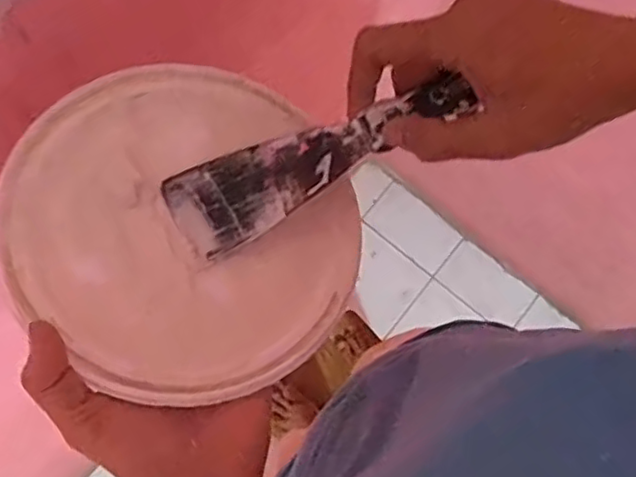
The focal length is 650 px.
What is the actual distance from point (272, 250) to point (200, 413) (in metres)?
0.086

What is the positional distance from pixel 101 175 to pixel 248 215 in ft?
0.254

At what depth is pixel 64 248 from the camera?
0.309 m

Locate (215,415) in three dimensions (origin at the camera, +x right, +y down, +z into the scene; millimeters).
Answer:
(-48, 82, 303)

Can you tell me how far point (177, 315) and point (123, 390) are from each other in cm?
4.3

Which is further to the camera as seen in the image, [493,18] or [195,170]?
[195,170]

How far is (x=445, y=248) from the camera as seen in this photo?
227.0cm

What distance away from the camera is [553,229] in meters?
1.932

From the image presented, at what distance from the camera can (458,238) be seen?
2265 millimetres

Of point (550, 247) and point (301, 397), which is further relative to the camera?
point (550, 247)

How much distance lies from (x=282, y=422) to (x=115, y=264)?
1104 millimetres

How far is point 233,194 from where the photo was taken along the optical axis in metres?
0.329

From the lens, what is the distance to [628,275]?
181.6cm

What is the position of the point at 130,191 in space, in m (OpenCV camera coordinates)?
(-0.095, -0.024, 0.326)

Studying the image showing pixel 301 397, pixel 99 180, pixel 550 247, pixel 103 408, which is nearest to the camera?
pixel 103 408

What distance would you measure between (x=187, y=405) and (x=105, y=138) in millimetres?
141

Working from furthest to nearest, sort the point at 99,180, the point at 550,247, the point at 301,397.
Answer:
the point at 550,247
the point at 301,397
the point at 99,180

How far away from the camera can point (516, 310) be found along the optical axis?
2.269m

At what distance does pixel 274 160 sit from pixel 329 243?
5.1cm

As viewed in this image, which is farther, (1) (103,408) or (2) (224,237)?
(2) (224,237)

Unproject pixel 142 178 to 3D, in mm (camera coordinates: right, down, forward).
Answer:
(-90, -31, 328)

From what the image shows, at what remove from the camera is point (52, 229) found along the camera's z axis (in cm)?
31.0

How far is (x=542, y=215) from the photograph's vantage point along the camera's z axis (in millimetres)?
1927
